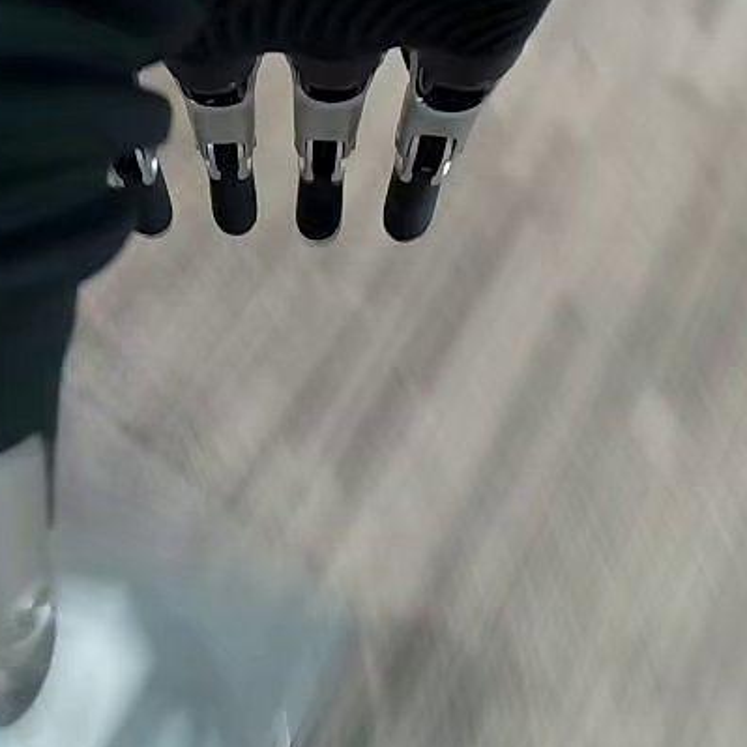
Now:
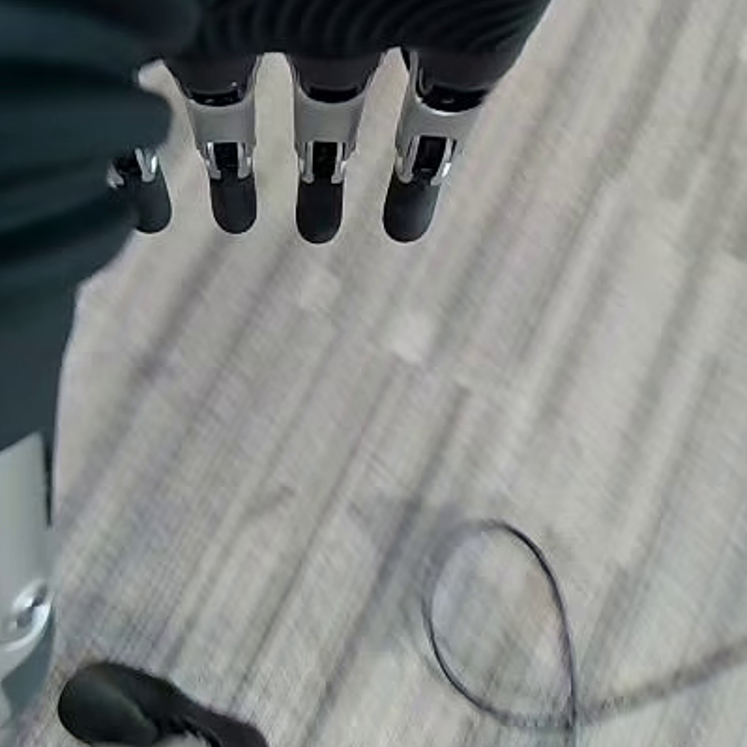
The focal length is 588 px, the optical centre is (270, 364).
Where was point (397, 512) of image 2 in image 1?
out of view
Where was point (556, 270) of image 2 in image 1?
out of view
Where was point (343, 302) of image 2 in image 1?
[715, 482]
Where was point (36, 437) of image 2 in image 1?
on the gripper
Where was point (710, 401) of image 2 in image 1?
out of view
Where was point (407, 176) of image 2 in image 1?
on the gripper
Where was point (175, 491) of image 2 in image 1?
[534, 663]
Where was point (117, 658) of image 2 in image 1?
out of view
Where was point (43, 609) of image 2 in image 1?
on the gripper
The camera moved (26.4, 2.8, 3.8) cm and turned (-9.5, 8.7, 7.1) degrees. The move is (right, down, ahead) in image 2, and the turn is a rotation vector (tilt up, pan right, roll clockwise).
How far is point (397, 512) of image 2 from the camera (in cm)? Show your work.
In image 1: out of view, so can't triangulate
Estimated depth ~ 53.6 cm
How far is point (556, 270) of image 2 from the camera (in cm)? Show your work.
In image 1: out of view, so can't triangulate
Estimated depth ~ 58.3 cm
